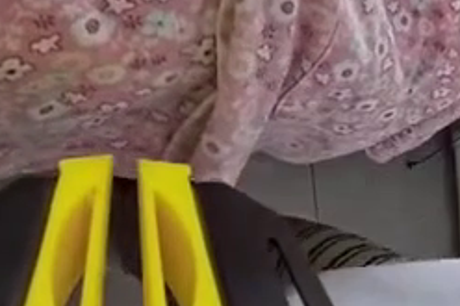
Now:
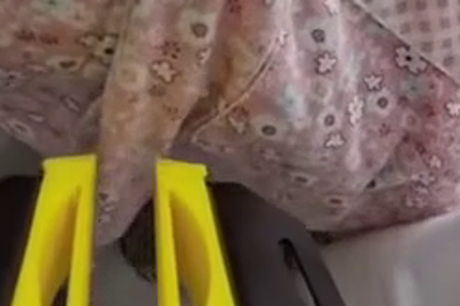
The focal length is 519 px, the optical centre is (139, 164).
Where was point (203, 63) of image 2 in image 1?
[291, 36]
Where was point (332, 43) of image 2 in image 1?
out of view
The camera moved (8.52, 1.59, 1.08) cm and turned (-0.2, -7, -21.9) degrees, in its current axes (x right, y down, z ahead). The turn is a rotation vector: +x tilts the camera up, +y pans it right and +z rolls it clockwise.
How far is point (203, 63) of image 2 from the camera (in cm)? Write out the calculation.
In image 1: (291, 36)
Lens distortion: too large to triangulate
Depth ≈ 19.9 cm
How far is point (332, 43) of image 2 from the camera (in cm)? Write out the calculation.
In image 1: out of view, so can't triangulate
Depth ≈ 20.8 cm
